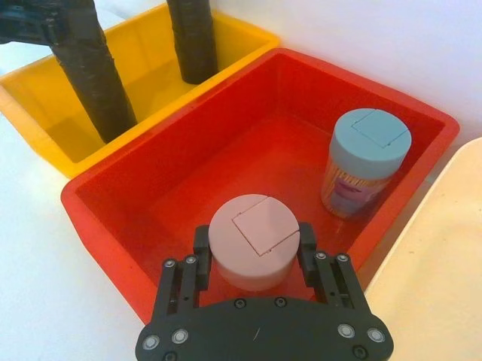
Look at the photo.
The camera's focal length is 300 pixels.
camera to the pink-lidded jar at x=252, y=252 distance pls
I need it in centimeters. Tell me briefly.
The estimated depth of the pink-lidded jar at x=252, y=252 from the camera is 15.5 centimeters.

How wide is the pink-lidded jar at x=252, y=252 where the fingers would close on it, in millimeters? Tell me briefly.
To fit around the pink-lidded jar at x=252, y=252, the fingers should spread 48 millimeters.

